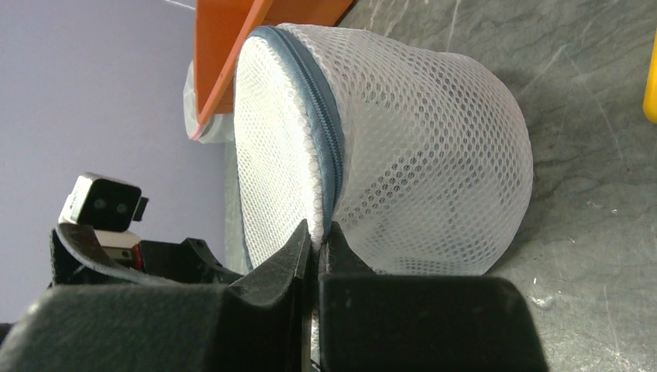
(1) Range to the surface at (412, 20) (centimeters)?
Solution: approx. 28.2 centimeters
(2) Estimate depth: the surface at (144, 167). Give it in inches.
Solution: approx. 30.0 inches
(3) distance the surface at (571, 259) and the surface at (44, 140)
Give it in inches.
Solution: approx. 34.6 inches
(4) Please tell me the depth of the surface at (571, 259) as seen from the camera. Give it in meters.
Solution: approx. 0.176 meters
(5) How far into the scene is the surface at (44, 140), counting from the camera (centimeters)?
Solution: approx. 67.3 centimeters
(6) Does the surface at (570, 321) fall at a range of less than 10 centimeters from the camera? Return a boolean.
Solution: false
